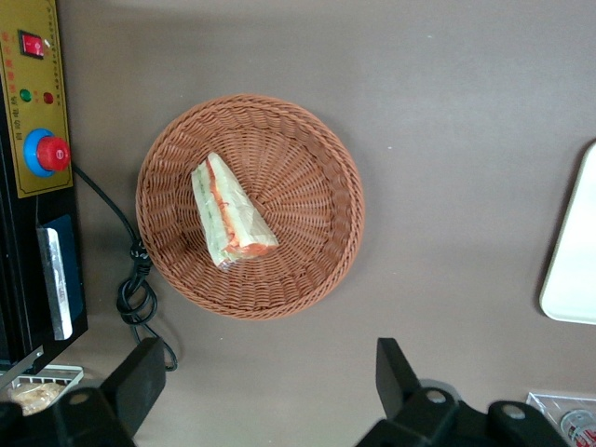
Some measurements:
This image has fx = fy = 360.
| depth of the yellow control box | 41.7cm |
| width of the round reddish-brown basket | 28.9cm |
| the sandwich depth value | 41.3cm |
